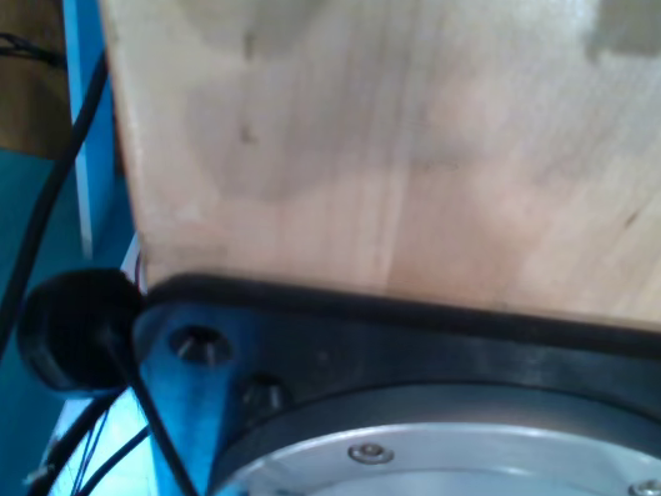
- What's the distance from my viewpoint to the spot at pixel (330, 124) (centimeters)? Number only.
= 11.2
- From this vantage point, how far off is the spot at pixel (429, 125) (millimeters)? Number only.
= 110
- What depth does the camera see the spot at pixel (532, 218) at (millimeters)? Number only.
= 121
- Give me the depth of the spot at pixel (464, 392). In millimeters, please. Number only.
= 133
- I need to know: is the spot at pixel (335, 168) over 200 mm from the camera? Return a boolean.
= false
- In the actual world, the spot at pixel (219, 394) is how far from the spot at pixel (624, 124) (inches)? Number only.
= 3.6
